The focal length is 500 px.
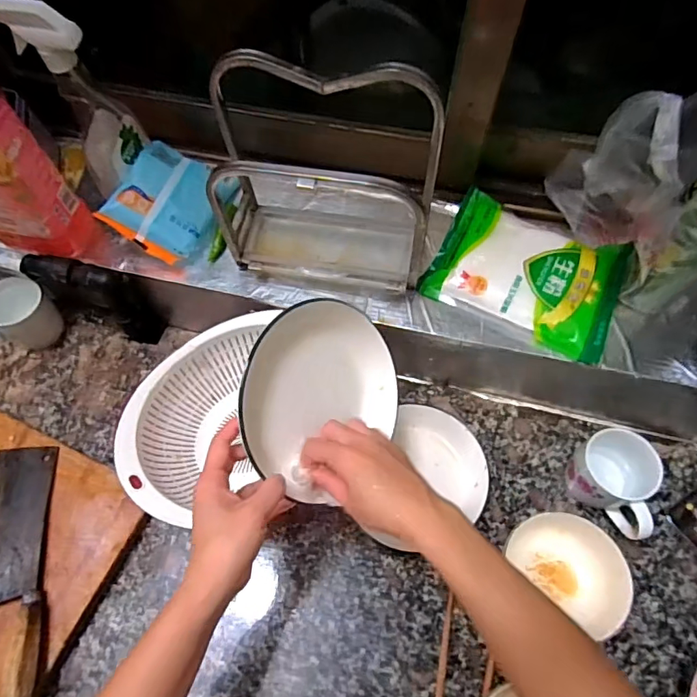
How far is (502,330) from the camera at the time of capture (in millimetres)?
578

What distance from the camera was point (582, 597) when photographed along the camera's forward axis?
1.738 ft

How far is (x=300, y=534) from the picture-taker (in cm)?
58.9

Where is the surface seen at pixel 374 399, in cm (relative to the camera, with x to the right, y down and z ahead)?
(2.5, 5.2, 49.6)

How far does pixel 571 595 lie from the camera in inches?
21.13

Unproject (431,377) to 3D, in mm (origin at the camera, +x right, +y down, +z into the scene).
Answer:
(110, 41, 680)

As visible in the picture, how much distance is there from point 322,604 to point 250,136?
1.938 ft

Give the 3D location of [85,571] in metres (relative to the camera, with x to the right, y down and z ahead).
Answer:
(-0.298, 0.254, 0.549)

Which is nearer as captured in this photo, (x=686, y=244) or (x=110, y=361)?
(x=686, y=244)

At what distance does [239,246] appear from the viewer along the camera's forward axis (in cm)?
58.3

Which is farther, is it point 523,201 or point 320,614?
point 523,201

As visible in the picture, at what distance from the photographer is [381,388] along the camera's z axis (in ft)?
1.632

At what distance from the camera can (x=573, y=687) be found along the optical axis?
0.303 meters

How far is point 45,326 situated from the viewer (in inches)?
27.64

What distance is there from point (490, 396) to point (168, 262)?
1.442ft

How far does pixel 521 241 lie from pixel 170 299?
1.566 ft

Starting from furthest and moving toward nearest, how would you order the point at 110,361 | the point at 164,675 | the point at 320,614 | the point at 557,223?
the point at 110,361, the point at 557,223, the point at 320,614, the point at 164,675

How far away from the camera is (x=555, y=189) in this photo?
1.987 feet

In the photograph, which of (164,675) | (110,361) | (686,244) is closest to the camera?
(164,675)

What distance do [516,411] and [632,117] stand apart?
1.158ft

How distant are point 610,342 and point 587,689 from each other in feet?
1.219

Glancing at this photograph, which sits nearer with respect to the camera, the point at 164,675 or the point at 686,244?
the point at 164,675

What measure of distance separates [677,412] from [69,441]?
2.555 ft
